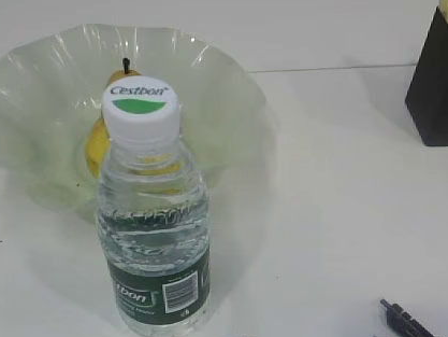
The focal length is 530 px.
the bottle at [157, 213] measured width (centimetres) = 5.4
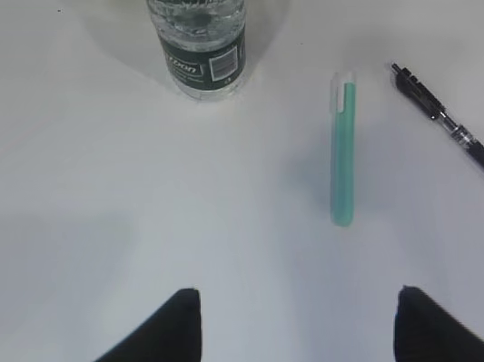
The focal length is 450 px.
the green knife at [343, 150] measured width (centimetres) = 1.9
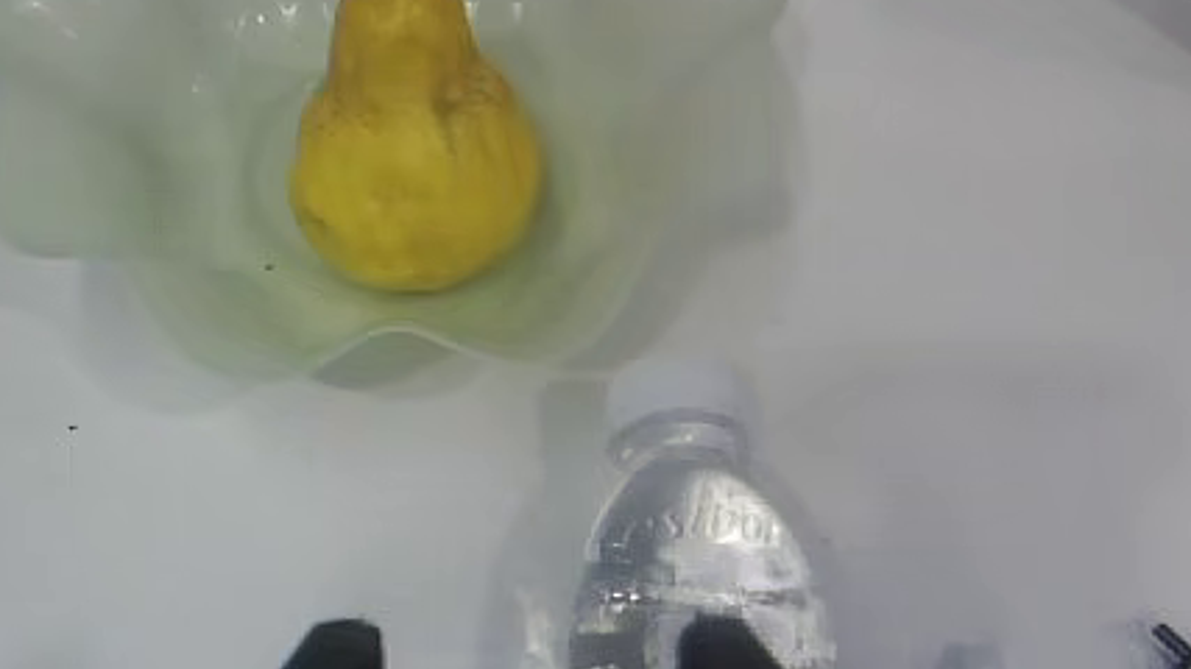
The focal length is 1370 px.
the pear at [411, 157] measured width (centimetres) = 5.9
